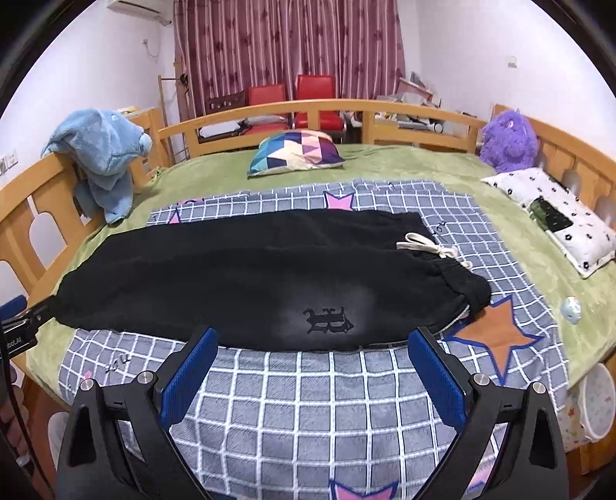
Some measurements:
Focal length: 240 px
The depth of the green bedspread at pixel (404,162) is 919 mm.
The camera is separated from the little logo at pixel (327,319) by 334 mm.
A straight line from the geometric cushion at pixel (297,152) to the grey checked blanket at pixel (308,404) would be 834 mm long.
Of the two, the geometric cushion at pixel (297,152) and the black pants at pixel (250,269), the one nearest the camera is the black pants.
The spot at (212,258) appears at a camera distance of 417 mm.
